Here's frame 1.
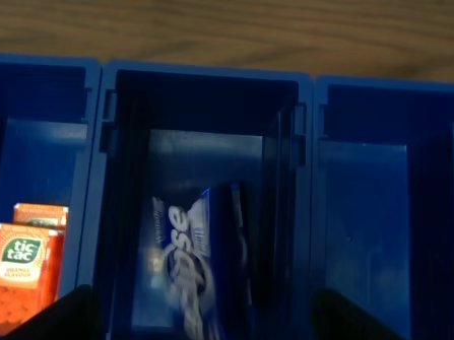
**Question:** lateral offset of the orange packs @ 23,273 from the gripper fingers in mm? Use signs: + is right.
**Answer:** -110

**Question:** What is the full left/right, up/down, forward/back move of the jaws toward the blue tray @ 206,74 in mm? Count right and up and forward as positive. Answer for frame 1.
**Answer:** (-4, +44, +98)

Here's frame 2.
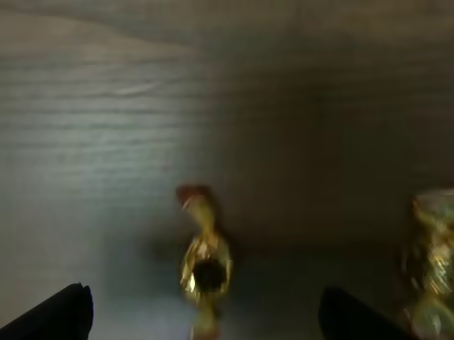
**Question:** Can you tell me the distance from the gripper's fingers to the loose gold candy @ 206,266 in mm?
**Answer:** 23

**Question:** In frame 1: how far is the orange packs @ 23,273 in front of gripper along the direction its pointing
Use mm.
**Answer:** 70

